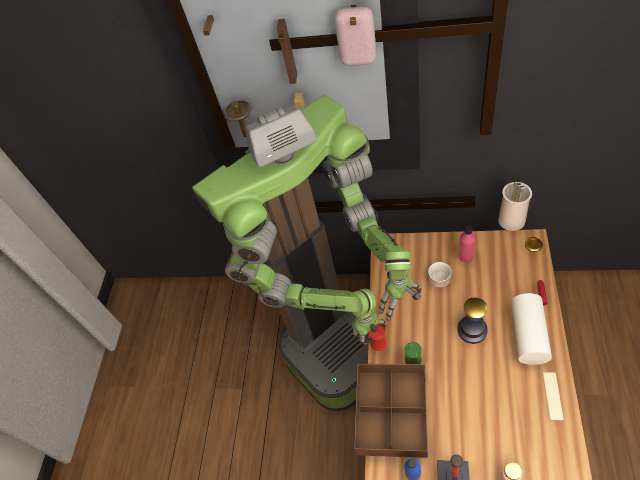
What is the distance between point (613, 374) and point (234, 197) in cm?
210.4

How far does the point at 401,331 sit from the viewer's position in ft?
7.237

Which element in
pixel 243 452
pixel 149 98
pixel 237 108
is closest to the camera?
pixel 237 108

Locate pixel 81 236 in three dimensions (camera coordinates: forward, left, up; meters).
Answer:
(3.137, 1.301, 0.019)

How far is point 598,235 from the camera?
9.162 ft

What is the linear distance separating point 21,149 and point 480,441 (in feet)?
7.430

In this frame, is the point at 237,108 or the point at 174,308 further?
the point at 174,308

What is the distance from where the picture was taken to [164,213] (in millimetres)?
2904

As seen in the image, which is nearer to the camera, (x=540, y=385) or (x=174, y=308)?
(x=540, y=385)

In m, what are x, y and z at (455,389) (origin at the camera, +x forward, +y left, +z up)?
(2.046, -0.482, -0.532)

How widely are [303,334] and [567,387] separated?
114.4cm

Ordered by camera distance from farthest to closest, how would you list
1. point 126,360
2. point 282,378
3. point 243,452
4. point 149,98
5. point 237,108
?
1. point 126,360
2. point 282,378
3. point 243,452
4. point 149,98
5. point 237,108

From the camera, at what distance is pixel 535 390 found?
6.569ft

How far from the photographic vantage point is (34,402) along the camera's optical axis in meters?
2.414

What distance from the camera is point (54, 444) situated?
99.93 inches

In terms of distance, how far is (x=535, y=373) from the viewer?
6.680 ft

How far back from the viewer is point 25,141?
2.535 meters

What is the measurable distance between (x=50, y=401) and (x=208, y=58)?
5.394ft

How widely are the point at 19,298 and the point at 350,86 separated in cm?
157.3

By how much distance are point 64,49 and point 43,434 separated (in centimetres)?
159.4

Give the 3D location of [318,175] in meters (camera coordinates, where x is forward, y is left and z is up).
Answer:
(2.579, 0.007, 0.289)

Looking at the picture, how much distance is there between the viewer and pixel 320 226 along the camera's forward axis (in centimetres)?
222.0
